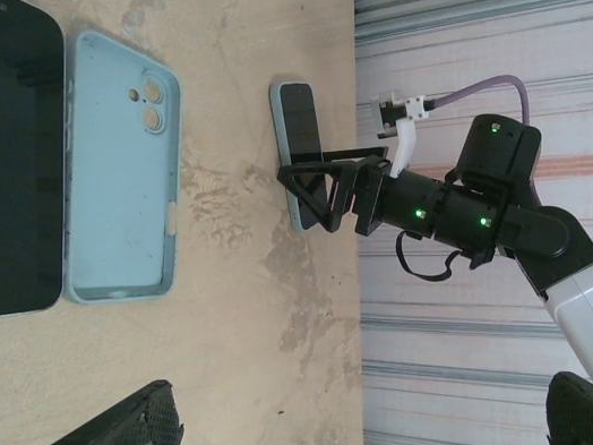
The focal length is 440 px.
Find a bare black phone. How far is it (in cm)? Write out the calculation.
Location: (24, 156)
Endpoints: (30, 6), (30, 310)
Apparent size = 310 - 6 = 304 px
True size: about 14.5 cm
Distance from the camera = focal length * true size / apparent size = 440 * 14.5 / 304 = 21.0 cm
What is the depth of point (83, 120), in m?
0.240
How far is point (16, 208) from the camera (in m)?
0.204
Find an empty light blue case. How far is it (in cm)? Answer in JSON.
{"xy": [117, 204], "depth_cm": 26.0}
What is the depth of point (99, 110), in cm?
24.9
